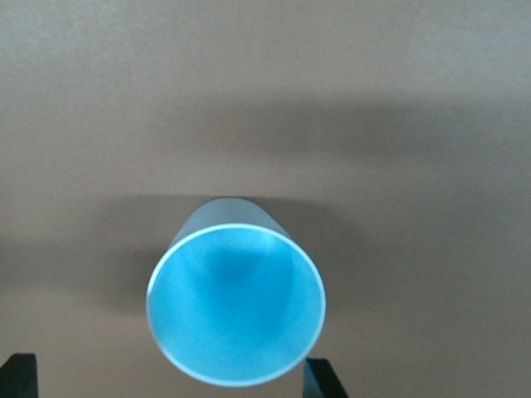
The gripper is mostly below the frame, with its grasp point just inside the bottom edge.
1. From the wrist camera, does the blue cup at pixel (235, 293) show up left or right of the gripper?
Right.
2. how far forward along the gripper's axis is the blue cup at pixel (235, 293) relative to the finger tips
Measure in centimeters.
~10.7 cm.
